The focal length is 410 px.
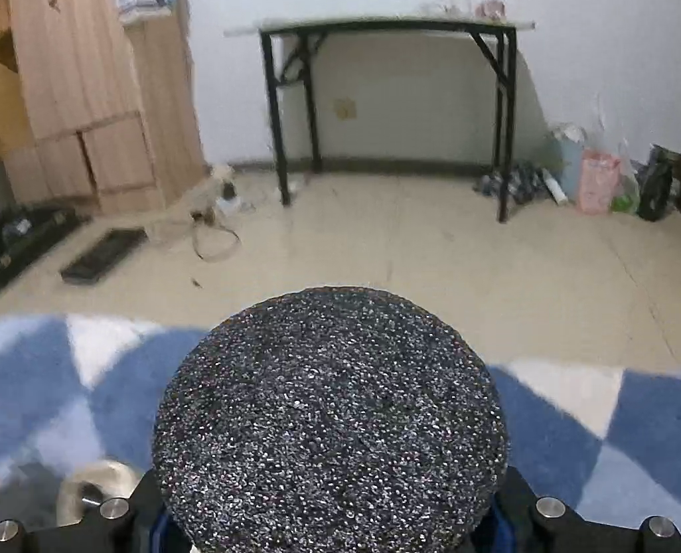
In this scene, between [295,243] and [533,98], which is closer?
[295,243]

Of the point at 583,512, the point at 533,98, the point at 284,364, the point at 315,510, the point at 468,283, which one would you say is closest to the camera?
the point at 315,510

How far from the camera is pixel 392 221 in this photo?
54.76 inches

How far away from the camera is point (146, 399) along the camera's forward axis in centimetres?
20.9

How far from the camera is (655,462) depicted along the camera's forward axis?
0.139m

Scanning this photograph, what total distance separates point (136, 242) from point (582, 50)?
193.7 cm

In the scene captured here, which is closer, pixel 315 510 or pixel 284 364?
pixel 315 510

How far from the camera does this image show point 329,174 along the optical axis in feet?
5.972

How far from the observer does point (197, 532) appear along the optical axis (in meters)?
0.062

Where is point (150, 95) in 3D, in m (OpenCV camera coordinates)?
(-0.776, -0.772, 1.458)

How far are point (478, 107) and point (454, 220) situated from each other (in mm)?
597

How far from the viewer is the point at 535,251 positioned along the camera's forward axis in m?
1.209

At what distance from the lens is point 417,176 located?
175.3cm

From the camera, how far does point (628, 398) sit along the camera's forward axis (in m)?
0.174

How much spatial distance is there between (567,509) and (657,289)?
1350mm

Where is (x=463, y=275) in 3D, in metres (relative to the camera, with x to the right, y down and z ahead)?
(0.343, -0.008, 1.111)

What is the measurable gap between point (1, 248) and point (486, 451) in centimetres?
190.1

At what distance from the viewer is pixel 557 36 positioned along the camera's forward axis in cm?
130.9

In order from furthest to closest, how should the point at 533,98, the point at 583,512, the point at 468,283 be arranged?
the point at 533,98, the point at 468,283, the point at 583,512

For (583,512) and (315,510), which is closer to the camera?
(315,510)

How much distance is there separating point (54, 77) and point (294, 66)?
3.546 feet

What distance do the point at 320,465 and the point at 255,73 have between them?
1.912 m

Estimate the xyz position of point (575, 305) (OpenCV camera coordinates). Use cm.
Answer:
(63.6, 6.4, 98.1)
